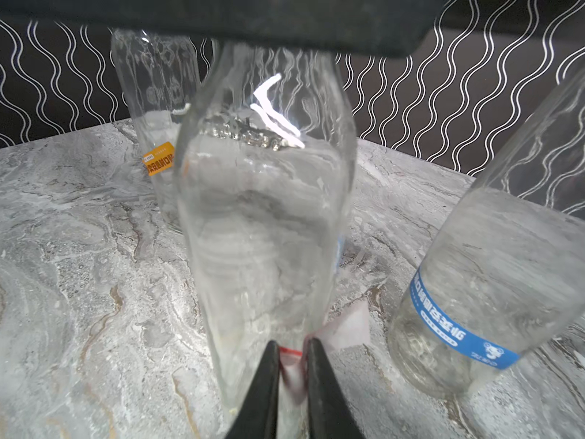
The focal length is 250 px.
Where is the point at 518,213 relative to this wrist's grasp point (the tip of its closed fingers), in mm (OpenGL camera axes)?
(108, 51, -21)

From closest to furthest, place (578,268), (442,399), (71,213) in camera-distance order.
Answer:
(578,268) < (442,399) < (71,213)

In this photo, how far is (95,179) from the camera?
1.254 feet

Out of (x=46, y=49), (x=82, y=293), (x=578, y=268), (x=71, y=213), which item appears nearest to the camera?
(x=578, y=268)

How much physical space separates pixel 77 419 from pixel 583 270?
1.005ft

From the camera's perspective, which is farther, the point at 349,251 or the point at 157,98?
the point at 349,251

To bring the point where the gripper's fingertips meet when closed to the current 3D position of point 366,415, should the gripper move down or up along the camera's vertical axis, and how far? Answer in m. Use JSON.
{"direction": "down", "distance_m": 0.090}

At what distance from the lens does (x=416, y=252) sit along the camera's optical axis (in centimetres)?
32.0

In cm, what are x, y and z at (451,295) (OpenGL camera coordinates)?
(9.7, -4.3, -14.9)

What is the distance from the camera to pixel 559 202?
10.4 cm

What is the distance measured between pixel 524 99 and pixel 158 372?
647mm

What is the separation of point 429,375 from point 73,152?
0.60 m

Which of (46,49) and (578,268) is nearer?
(578,268)

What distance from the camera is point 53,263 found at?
26.6cm

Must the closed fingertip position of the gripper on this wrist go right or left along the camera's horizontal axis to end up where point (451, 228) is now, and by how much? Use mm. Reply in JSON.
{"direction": "right", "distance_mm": 98}

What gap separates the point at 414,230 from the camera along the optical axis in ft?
1.15

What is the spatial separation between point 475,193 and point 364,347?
15.6cm

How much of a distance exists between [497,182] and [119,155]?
0.53 m

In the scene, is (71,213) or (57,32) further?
(57,32)

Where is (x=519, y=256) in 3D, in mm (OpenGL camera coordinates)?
(111, -17, -119)

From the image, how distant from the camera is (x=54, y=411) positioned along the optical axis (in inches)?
7.00

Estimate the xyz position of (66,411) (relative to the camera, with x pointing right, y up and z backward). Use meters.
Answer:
(-0.160, -0.127, -0.178)

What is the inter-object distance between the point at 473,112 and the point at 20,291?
0.71 metres

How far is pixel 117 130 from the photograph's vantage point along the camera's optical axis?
51.5 cm

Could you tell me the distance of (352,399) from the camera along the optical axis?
0.641 ft

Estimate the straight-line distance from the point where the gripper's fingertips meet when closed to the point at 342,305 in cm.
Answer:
17.1

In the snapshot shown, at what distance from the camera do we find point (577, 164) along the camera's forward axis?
0.323ft
